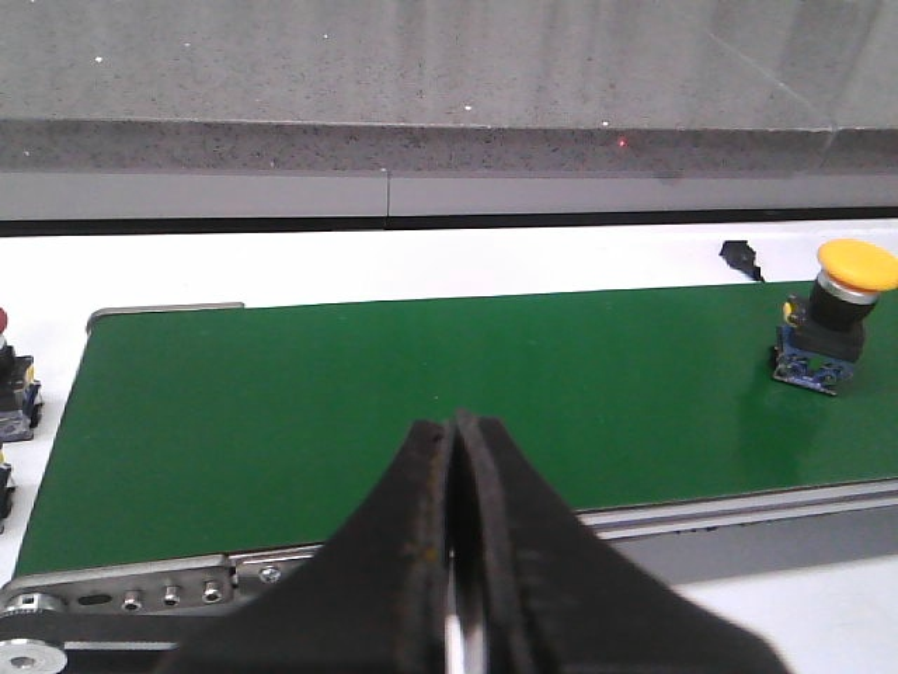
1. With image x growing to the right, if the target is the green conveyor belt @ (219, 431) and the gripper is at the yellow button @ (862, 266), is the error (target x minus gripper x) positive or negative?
Negative
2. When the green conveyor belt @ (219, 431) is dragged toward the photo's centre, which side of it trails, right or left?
Left
